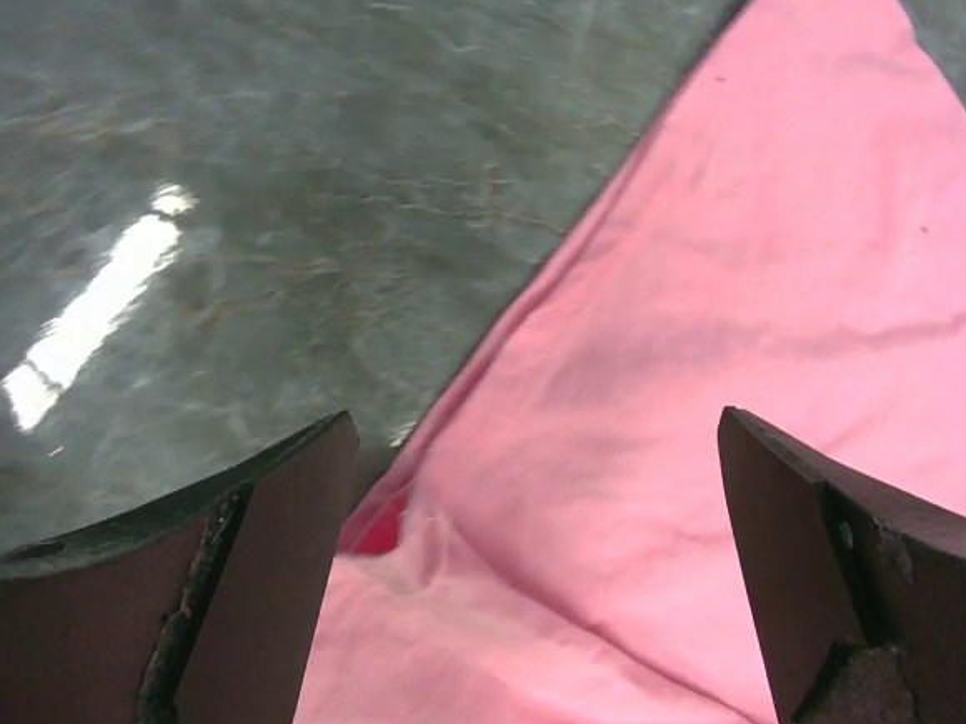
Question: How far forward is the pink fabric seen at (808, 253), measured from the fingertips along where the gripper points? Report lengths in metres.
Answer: 0.121

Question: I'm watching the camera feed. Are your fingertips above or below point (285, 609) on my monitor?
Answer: above

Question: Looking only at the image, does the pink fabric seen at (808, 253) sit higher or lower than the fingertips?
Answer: higher

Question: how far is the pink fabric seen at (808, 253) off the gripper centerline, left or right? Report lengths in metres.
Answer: 0.112 right

